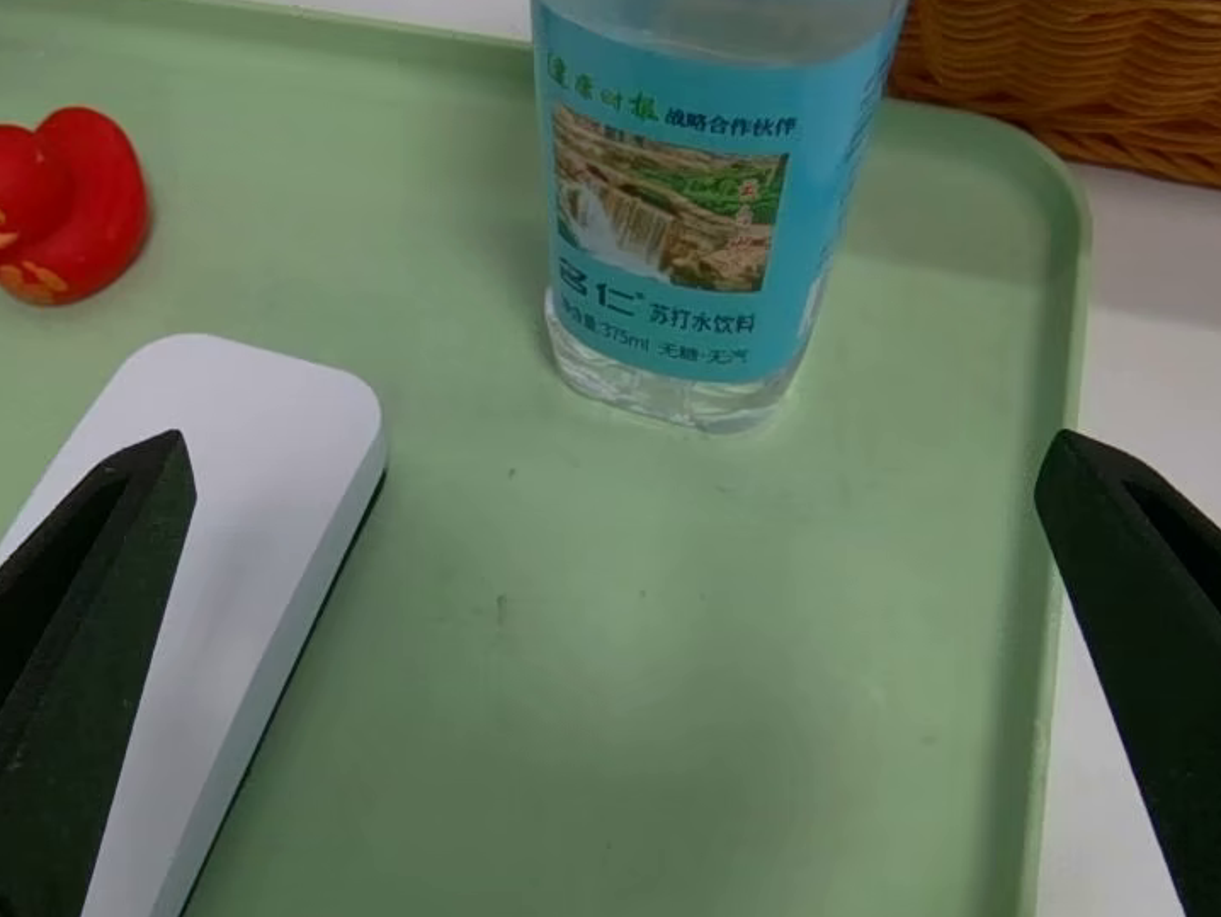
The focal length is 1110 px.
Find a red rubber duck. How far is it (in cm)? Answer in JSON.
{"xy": [50, 196], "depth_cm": 25.7}
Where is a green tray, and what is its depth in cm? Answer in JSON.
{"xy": [623, 854], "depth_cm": 21.2}
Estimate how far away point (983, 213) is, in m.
0.274
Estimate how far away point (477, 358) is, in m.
0.265
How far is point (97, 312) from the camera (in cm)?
28.0
